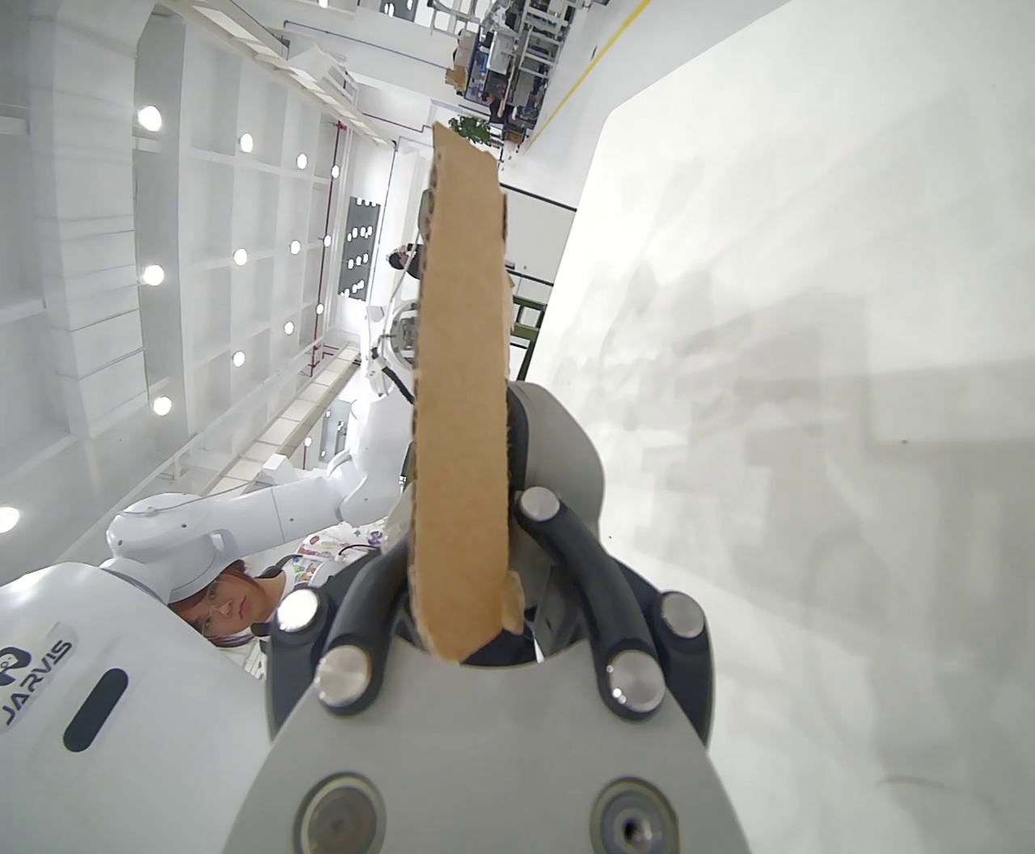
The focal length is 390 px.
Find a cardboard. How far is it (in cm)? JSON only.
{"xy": [465, 591], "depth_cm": 7.3}
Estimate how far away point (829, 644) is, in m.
0.136
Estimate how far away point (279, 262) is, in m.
5.634
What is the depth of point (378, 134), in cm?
582.9
